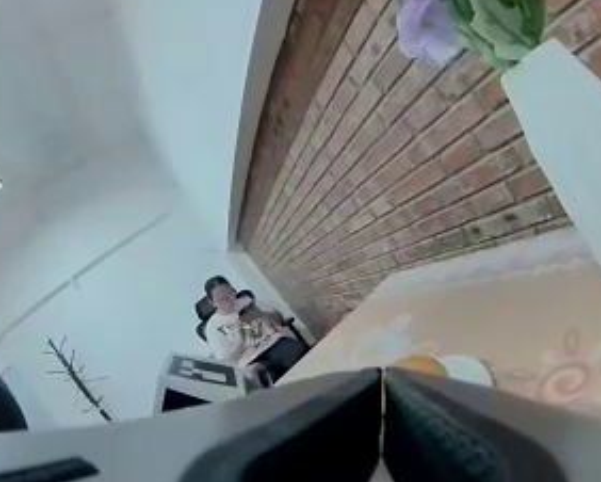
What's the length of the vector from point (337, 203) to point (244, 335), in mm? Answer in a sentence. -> I'd say 1488 millimeters.
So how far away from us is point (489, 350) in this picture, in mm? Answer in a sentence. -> The depth is 287 millimeters.
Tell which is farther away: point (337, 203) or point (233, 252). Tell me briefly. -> Looks like point (233, 252).
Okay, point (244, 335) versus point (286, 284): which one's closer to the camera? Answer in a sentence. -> That's point (244, 335).
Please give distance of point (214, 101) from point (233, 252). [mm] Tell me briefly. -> 2462 millimeters
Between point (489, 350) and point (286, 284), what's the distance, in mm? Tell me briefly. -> Looks like 2632 millimeters.
